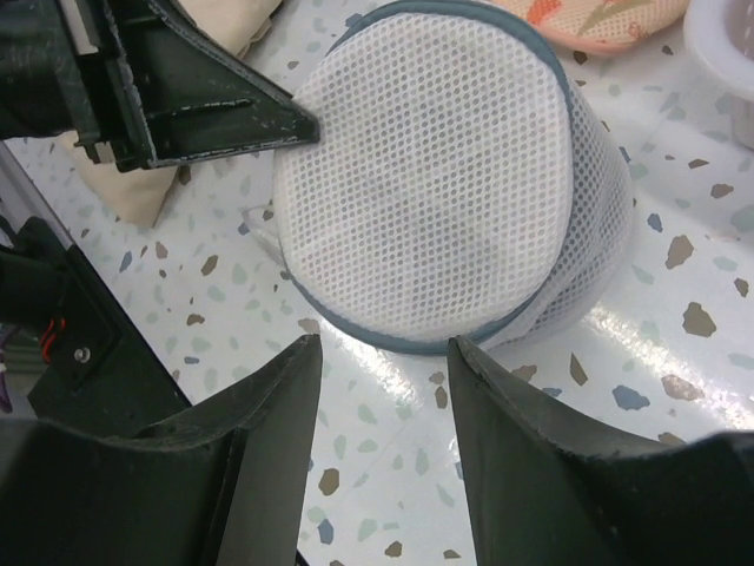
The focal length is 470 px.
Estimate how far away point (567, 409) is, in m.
0.088
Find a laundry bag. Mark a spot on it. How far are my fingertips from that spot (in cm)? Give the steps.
Where the fingertips would meet: at (382, 346), depth ~ 14.9 cm
Laundry bag: at (460, 205), depth ~ 21.3 cm
Ahead = object depth - fingertip depth = 21.3 - 14.9 = 6.4 cm
Right of the fingertips ~ 3.5 cm
Down from the fingertips ~ -5.7 cm
Distance = sqrt(ahead**2 + right**2 + down**2) = sqrt(6.4**2 + 3.5**2 + (-5.7)**2) = 9.3 cm
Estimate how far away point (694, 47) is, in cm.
18.3
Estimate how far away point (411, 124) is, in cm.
21.7
